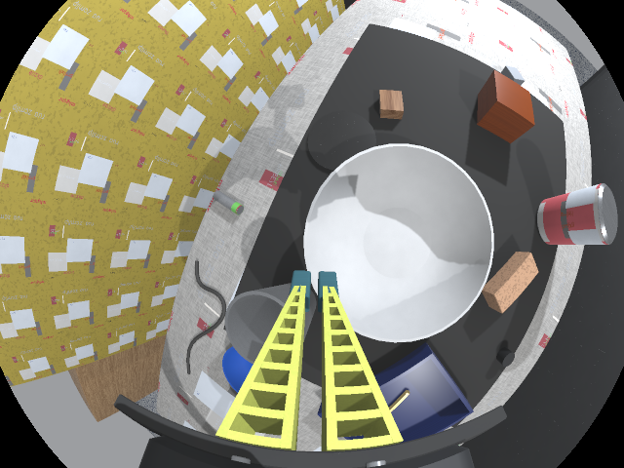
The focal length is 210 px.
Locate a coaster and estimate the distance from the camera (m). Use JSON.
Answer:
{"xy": [339, 138], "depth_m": 0.241}

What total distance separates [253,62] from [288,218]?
51.9 centimetres

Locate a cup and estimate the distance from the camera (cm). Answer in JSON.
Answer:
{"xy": [258, 318], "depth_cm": 20.8}

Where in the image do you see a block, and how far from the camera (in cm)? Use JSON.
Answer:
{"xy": [391, 104], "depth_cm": 21.1}

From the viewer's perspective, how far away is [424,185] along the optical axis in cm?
20.2

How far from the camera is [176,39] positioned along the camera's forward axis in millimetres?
230

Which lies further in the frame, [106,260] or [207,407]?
[106,260]

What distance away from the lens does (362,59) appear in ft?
0.789

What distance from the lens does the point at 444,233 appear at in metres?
0.205

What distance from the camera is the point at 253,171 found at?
0.894ft

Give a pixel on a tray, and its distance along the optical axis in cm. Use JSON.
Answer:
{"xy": [424, 397], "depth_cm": 20.0}

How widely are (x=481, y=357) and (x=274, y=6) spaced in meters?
0.890

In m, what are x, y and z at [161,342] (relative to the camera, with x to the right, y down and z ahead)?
(-0.819, 0.591, 0.832)

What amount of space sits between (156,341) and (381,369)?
1138 millimetres

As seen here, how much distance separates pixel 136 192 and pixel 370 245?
503 millimetres

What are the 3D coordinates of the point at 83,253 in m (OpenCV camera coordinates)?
(-0.513, 0.045, 0.269)

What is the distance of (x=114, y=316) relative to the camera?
1.311ft

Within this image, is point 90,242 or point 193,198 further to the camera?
point 193,198

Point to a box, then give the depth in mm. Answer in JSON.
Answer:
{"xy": [510, 281], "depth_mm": 158}

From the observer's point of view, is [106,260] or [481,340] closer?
[481,340]

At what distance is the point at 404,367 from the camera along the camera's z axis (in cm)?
19.7

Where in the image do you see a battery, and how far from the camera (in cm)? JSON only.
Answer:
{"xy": [228, 202], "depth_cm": 26.4}

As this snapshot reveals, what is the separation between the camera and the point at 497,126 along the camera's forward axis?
175 millimetres
